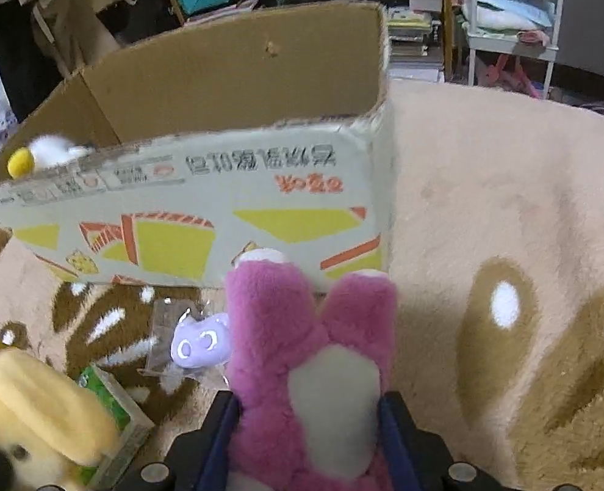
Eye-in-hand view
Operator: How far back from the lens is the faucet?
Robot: This photo doesn't show any faucet.
